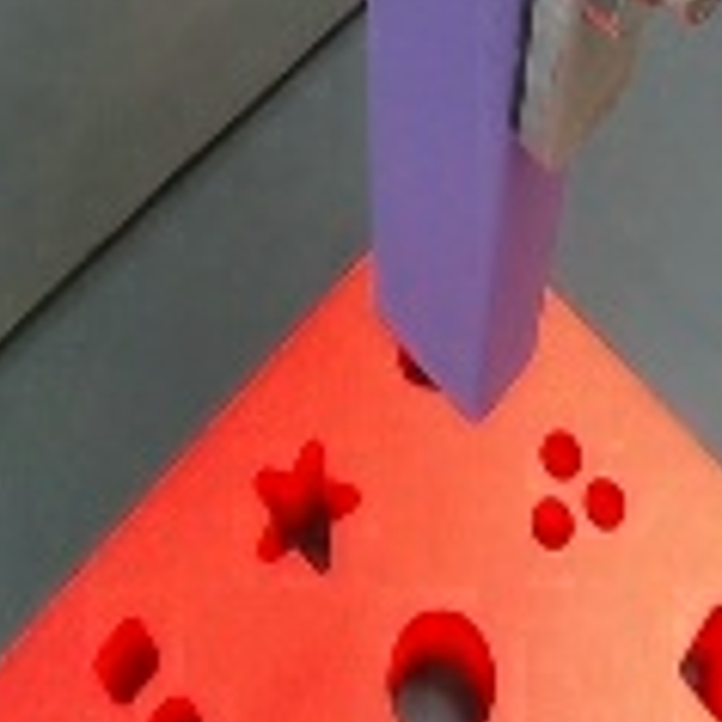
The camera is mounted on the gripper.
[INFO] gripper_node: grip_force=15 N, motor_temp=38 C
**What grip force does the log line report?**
15 N

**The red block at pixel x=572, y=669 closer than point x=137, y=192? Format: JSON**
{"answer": true}

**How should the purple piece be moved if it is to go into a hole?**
Line it up with a matching hole, then lower it gently.

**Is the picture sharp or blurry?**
It is rather blurry and low in resolution.

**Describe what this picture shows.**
A purple bar with a pointed lower end is held over a red board that has holes of various shapes, with grey surfaces behind it.

